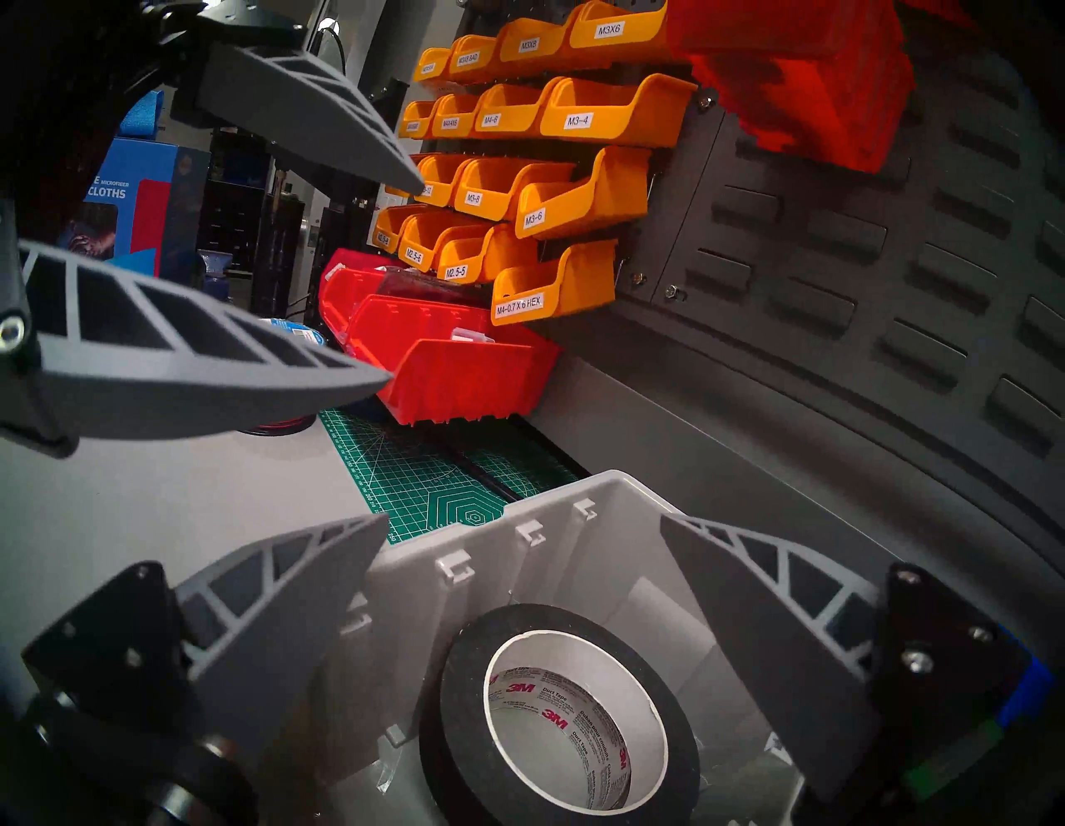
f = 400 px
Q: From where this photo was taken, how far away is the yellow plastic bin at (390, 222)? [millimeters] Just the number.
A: 536
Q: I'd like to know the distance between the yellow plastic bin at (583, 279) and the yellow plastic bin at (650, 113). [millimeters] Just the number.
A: 128
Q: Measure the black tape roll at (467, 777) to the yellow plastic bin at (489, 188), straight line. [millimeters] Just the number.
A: 460
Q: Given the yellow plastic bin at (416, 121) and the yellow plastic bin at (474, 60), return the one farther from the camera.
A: yellow plastic bin at (416, 121)
